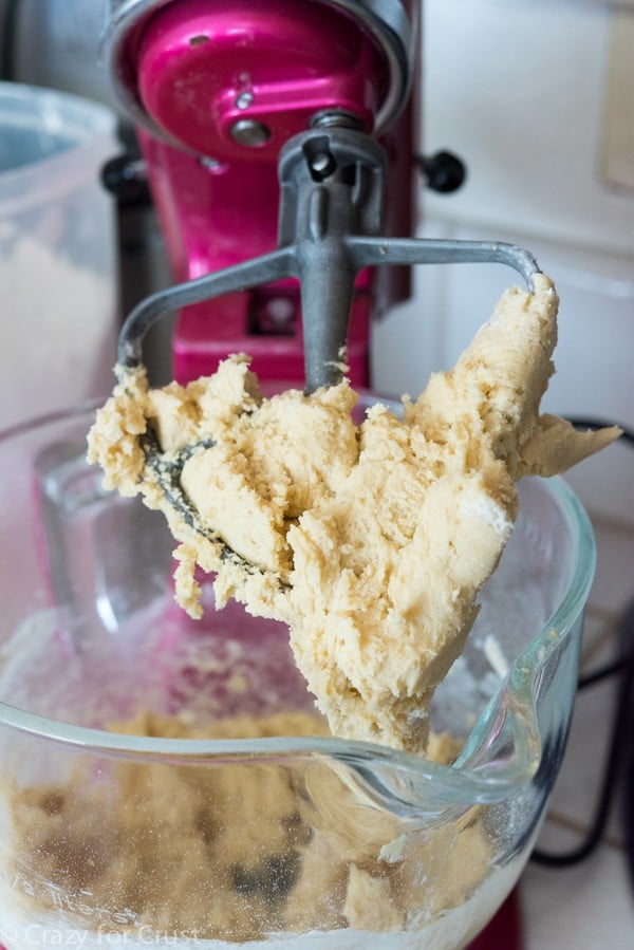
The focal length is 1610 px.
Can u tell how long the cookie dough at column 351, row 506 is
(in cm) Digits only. 16.0
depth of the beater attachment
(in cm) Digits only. 51.8
